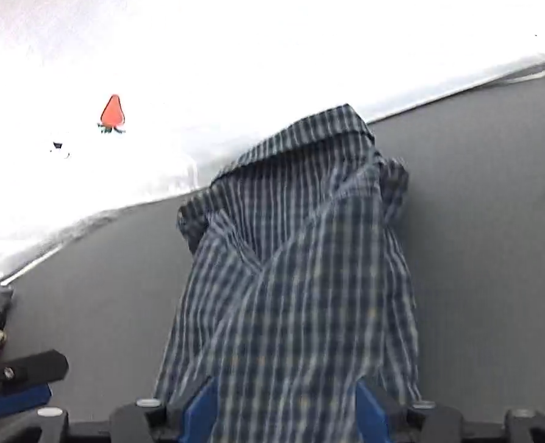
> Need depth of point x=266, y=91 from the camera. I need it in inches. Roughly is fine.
17 inches
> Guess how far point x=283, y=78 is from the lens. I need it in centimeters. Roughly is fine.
42 centimeters
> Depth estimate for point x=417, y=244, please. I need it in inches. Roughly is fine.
12 inches
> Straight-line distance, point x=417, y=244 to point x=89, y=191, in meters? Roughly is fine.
0.47 meters
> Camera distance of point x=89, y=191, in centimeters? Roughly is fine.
61 centimeters
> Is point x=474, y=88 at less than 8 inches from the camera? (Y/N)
N
